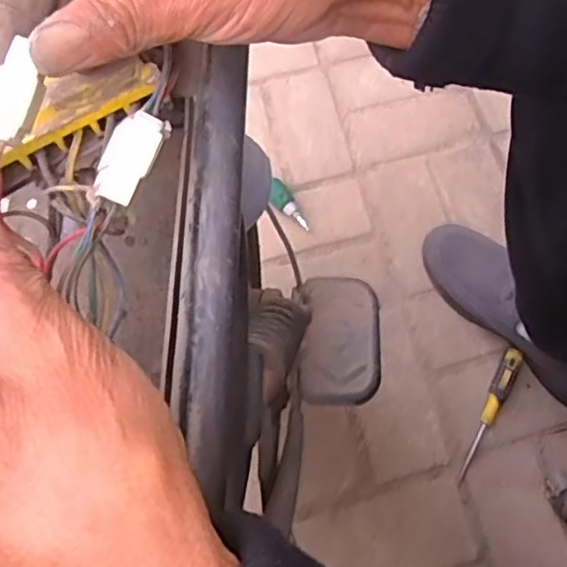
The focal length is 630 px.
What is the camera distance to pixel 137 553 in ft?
0.496

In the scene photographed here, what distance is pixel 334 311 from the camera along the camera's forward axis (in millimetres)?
550

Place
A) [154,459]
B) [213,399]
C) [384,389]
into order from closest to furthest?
[154,459] < [213,399] < [384,389]

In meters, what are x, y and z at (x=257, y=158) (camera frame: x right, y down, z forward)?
(-0.020, -0.101, 0.498)

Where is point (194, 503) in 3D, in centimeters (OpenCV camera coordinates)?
(-2.0, 5.1, 16.2)

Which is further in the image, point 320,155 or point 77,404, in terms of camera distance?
point 320,155

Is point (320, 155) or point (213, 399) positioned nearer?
point (213, 399)

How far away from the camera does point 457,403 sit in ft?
2.548

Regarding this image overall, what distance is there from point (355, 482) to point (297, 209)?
13.67 inches

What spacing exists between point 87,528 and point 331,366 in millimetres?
401

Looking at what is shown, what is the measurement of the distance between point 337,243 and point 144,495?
0.718 metres

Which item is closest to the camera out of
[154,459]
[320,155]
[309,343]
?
[154,459]

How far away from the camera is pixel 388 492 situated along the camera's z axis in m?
0.747

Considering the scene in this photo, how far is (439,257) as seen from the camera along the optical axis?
78.9cm

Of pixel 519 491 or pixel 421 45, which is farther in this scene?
pixel 519 491

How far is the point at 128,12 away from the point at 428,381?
0.662m

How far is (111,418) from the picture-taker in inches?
6.30

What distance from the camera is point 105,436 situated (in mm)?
157

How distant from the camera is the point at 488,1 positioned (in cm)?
23.9

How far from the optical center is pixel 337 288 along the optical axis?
55.9 centimetres

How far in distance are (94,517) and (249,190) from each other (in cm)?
34.7

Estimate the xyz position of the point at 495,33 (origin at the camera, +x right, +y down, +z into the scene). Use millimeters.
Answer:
(94, -110, 255)

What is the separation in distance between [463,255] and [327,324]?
11.85 inches
